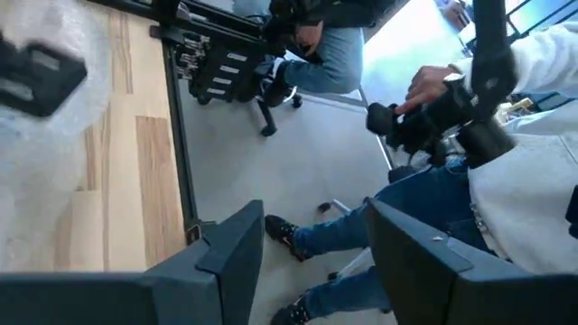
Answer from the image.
How far ahead along the tool axis is the bubble wrap @ [42, 156] from the TCP, in cm? No need to be exact. 23 cm
Does the bubble wrap @ [42, 156] lie on the left-hand or right-hand side of the gripper? Left
